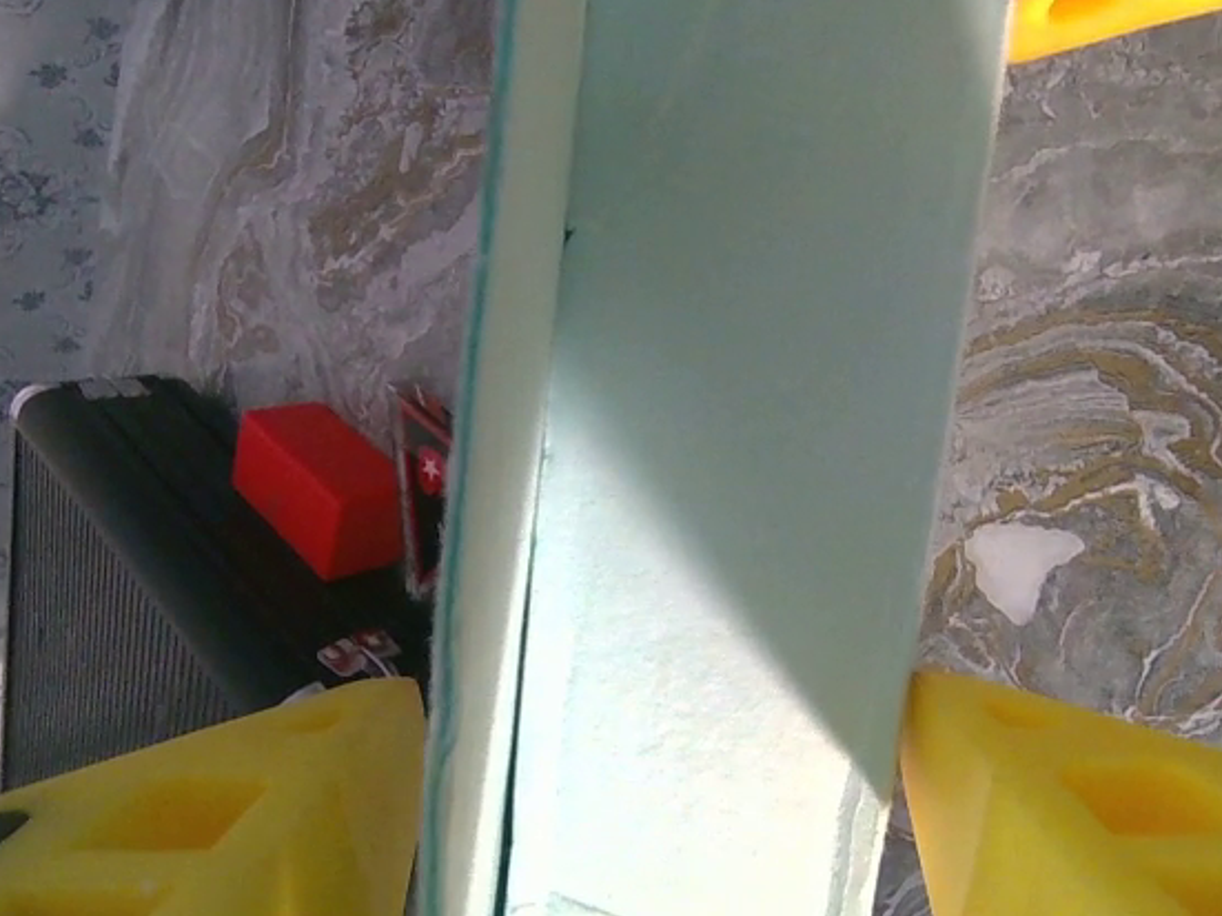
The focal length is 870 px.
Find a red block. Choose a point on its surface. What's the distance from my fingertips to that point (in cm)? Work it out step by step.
Where the fingertips would meet: pixel (659, 725), depth ≈ 9.3 cm
Red block: pixel (309, 473), depth ≈ 26.6 cm
Ahead = object depth - fingertip depth = 26.6 - 9.3 = 17.3 cm
Right of the fingertips ≈ -10.5 cm
Down from the fingertips ≈ -1.2 cm
Total distance = sqrt(ahead^2 + right^2 + down^2) = sqrt(17.3^2 + (-10.5)^2 + (-1.2)^2) = 20.3 cm
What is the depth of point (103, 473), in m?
0.287
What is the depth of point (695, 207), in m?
0.077
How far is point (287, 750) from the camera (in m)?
0.073
